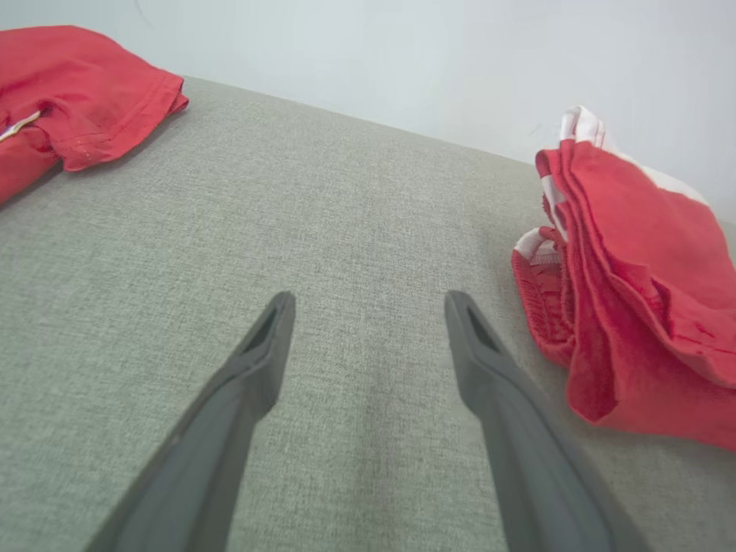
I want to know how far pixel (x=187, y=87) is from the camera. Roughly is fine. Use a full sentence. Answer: From the lens, pixel (x=187, y=87) is about 35 centimeters away.
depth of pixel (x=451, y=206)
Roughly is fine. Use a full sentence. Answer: Along the camera's viewing axis, pixel (x=451, y=206) is 28 centimeters out.
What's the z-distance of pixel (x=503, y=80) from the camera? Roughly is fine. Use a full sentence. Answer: Looking through the camera, pixel (x=503, y=80) is about 56 centimeters away.
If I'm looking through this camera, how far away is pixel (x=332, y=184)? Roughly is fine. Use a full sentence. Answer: The z-distance from the camera to pixel (x=332, y=184) is 27 centimeters.
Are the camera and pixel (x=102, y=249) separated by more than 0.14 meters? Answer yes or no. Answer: yes
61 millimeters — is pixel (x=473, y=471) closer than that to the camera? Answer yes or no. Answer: no
